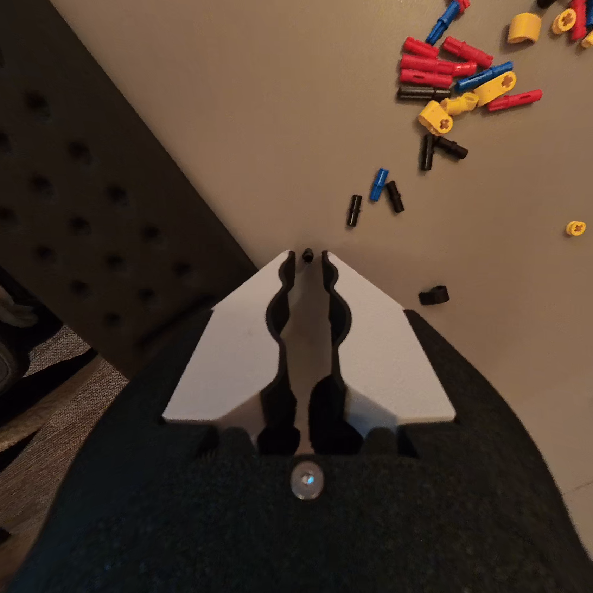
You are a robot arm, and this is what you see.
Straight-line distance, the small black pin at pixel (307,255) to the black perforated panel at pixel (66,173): 11 centimeters.
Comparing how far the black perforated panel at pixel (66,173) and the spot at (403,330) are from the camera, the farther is the black perforated panel at pixel (66,173).
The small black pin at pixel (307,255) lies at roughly 15 centimeters from the camera.
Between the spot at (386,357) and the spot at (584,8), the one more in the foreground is the spot at (386,357).
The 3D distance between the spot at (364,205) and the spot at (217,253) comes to 8 centimeters.
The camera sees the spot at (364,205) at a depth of 15 centimeters.
